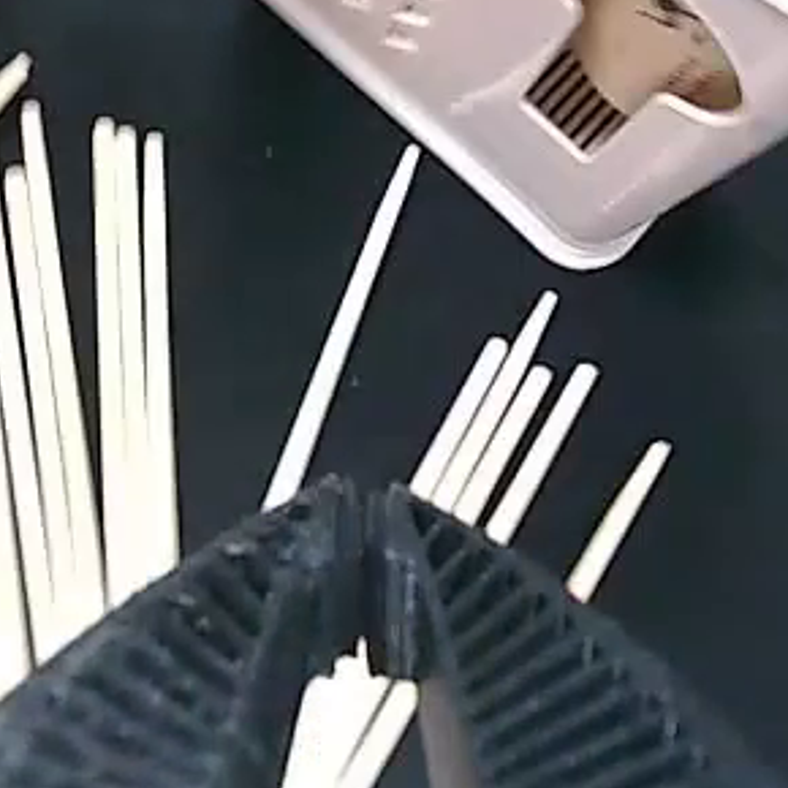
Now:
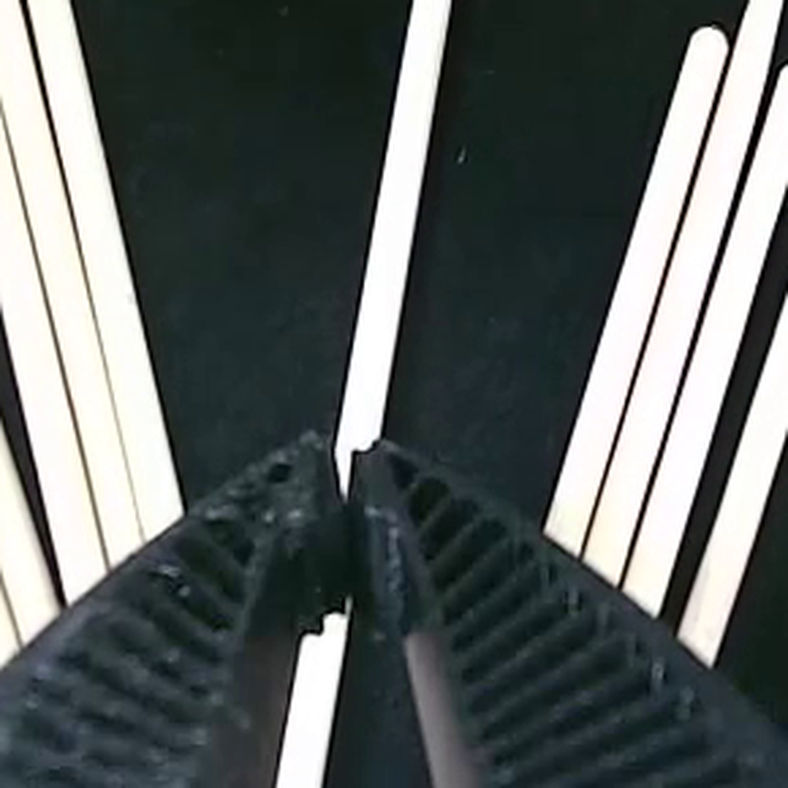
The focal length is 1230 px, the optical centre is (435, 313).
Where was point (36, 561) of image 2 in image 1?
[90, 552]
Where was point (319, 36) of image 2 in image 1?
[293, 301]
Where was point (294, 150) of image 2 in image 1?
[267, 360]
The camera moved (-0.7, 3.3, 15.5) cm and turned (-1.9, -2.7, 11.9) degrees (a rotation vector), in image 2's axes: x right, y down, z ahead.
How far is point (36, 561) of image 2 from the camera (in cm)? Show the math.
Same point in image 1: (90, 552)
Lens distortion: small
Without the rotation = (90, 552) rotated by (1.9, 2.7, -11.9) degrees = (205, 567)
Parallax in x = 205 - 36 = 169 px
Pixels from centre = 205 - 435 = -230 px
Depth = (focal length * move right - pixels from centre * move ahead) / parallax = (1230 * (-0.7) - (-230) * 15.5) / 169 = (-861 - (-3565)) / 169 = 2704 / 169 = 16.0 cm
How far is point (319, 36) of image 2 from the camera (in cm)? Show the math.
Same point in image 1: (293, 301)
Lens distortion: small
Without the rotation = (293, 301) rotated by (1.9, 2.7, -11.9) degrees = (347, 284)
Parallax in y = 284 - 36 = 248 px
Pixels from centre = 284 - 313 = -29 px
Depth = (focal length * move down - pixels from centre * move ahead) / parallax = (1230 * 3.3 - (-29) * 15.5) / 248 = (4059 - (-449.5)) / 248 = 4508.5 / 248 = 18.2 cm
